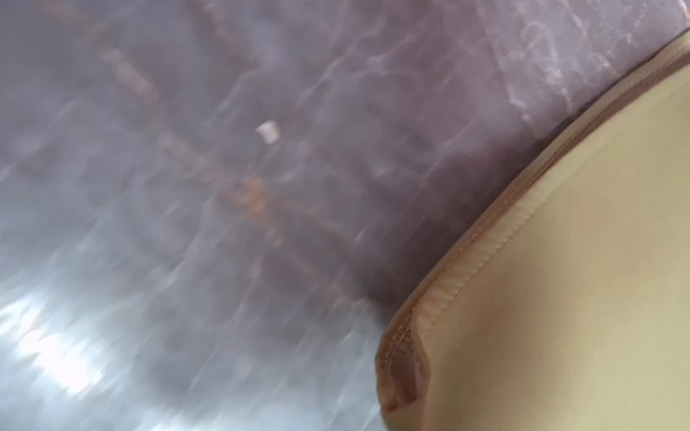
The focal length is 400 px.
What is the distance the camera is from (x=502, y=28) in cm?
14.4

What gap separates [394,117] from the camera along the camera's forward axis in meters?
0.137

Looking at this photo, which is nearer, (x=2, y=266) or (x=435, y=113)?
(x=2, y=266)

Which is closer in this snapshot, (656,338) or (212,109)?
(212,109)

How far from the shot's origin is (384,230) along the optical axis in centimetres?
13.9

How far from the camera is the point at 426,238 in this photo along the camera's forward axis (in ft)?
0.467

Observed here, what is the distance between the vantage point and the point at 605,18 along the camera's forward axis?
0.154 metres

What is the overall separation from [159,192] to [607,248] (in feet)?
0.532

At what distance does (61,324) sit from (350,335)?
79 millimetres

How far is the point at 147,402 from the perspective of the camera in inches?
4.97

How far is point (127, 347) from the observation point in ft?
0.408

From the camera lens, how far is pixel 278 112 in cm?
12.9

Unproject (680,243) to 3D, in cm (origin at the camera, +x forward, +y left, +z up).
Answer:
(15.4, -14.7, -1.1)

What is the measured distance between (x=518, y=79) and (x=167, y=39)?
0.117 metres

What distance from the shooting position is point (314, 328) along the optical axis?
0.135 m

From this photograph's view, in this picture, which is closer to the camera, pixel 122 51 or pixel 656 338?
pixel 122 51

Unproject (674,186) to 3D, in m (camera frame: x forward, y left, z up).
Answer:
(0.155, -0.145, 0.012)

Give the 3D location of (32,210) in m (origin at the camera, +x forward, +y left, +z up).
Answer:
(0.118, 0.078, 0.001)

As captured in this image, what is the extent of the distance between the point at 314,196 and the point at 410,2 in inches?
2.73

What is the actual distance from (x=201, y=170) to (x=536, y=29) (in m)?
0.129

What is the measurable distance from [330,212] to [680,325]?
15.8 cm
